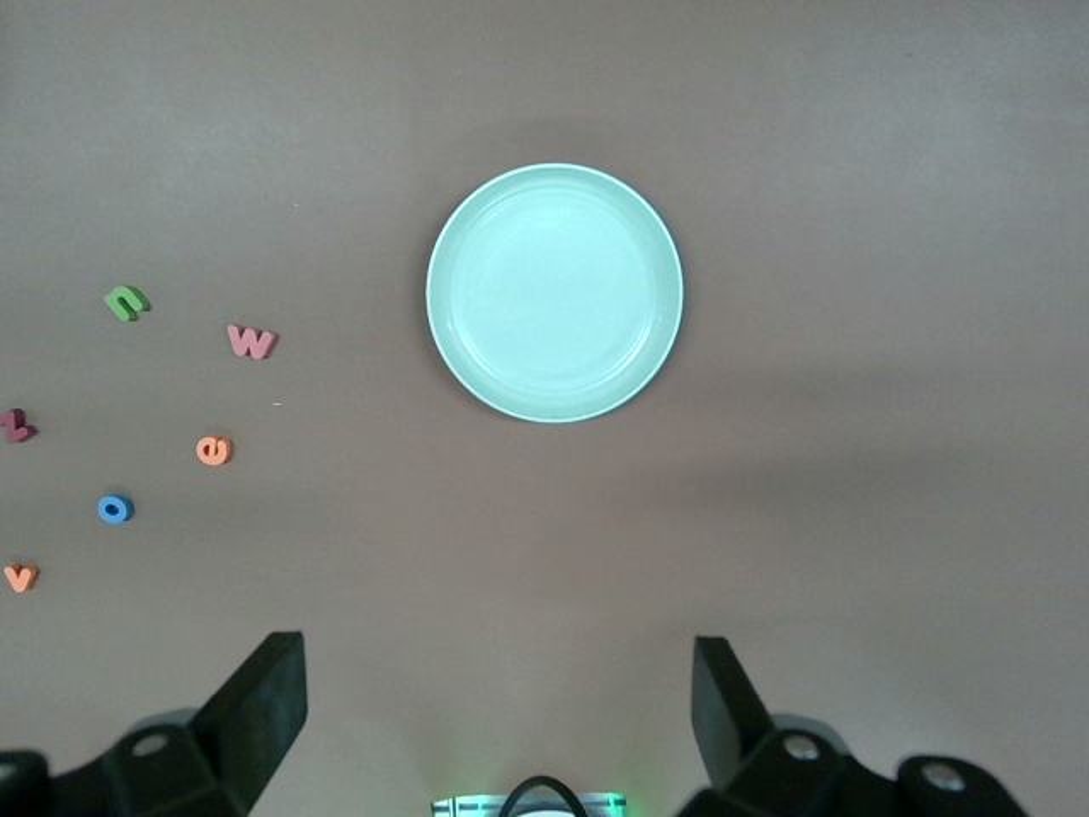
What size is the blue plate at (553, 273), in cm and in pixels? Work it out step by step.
Real size ≈ 19.8 cm
Opposite edges: (553, 164), (553, 421)
Size in the image = 421 − 164 = 257 px
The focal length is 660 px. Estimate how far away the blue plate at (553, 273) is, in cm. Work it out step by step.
Depth = focal length × real size / size in the image = 660 × 19.8 / 257 = 50.8 cm
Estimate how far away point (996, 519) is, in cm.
59.1
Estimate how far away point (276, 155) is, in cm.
50.1
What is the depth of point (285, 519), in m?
0.581
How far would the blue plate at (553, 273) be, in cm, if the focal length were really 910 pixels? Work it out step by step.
Depth = focal length × real size / size in the image = 910 × 19.8 / 257 = 70.1 cm
